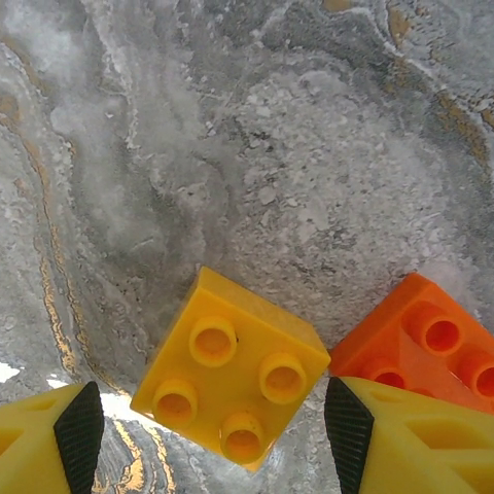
Query: From the camera's view, would pushing the yellow-orange two-by-two brick near (230, 378) on its left side make it slide toward the orange brick near (438, 341)?
Result: yes
Query: To drag the yellow-orange two-by-two brick near (230, 378) away from the orange brick near (438, 341), should I pull it leftward in the picture?
Result: yes
